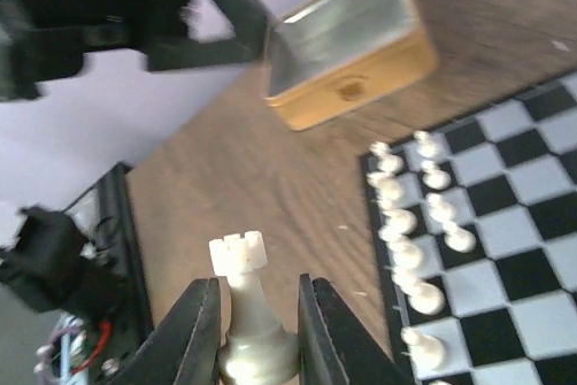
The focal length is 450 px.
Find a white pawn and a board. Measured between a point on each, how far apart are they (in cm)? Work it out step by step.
White pawn: at (427, 348), depth ≈ 27.3 cm
Board: at (528, 325), depth ≈ 25.5 cm
Difference in the image plane ≈ 5.6 cm
Depth difference = 27.3 - 25.5 = 1.8 cm
Straight-line distance = √(difference in the image plane² + depth difference²) = √(5.6² + 1.8²) = 5.9 cm
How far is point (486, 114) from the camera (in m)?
0.367
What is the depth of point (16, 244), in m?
0.429
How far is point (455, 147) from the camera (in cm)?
36.4
